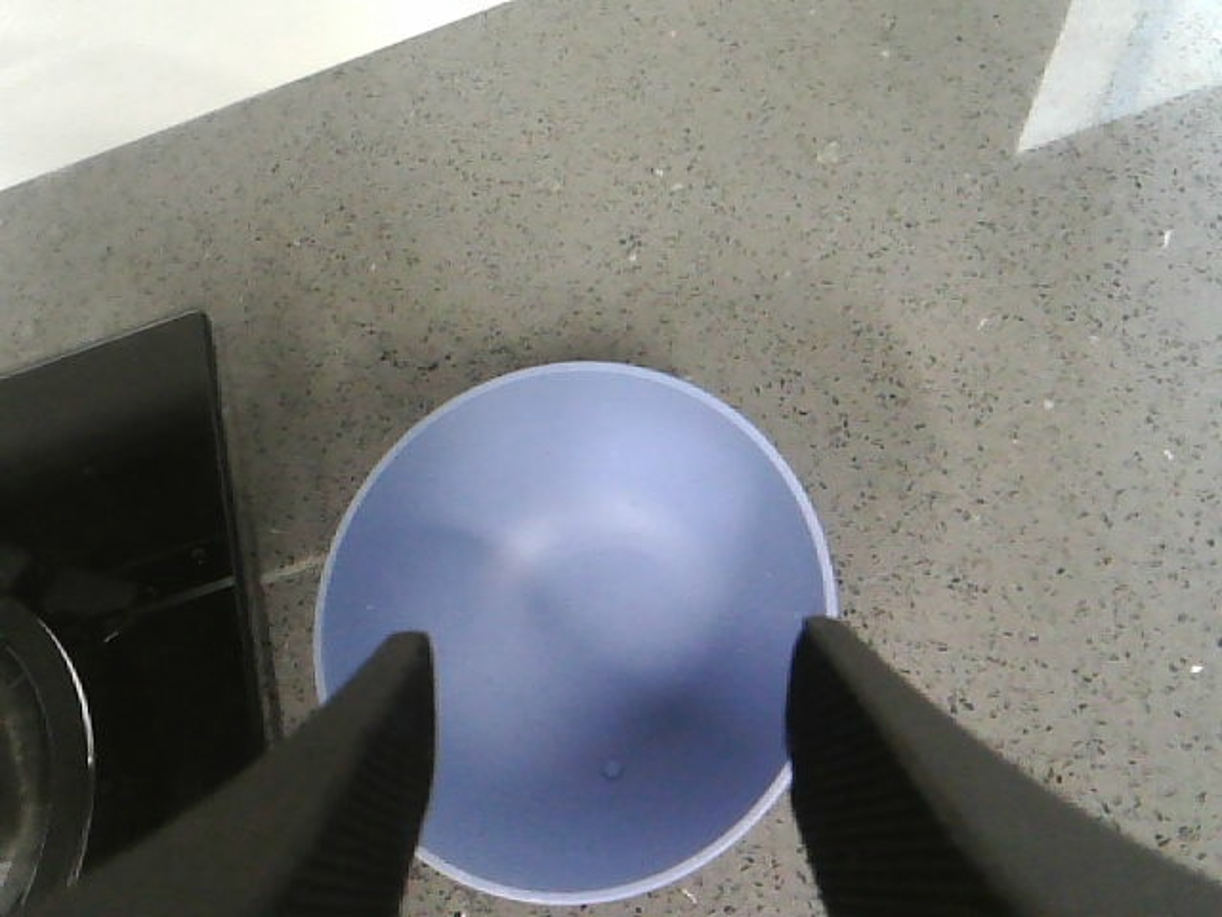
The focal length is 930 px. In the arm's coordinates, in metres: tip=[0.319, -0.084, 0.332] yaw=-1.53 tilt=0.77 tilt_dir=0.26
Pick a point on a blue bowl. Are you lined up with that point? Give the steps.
Blue bowl: pixel (604, 549)
Where the gripper would land if it went straight down: (744, 762)
Gap right in the image ≈ -0.048 m
Gap up in the image ≈ 0.077 m
Image right, in the arm's axes = (cos(yaw), sin(yaw)) = (cos(-1.53), sin(-1.53)) = (0.041, -0.999)
Image up, in the arm's axes = (-sin(yaw), cos(yaw)) = (0.999, 0.041)
Move = gap right · image right + gap up · image up = -0.048 · (0.041, -0.999) + 0.077 · (0.999, 0.041) = (0.075, 0.051) m
Target = tip + move = (0.319, -0.084) + (0.075, 0.051) = (0.394, -0.033) m
Length of the move = √(0.075² + 0.051²) = 0.091 m
Lined up (within 0.02 m)? 0.091 ≥ 0.02, so no
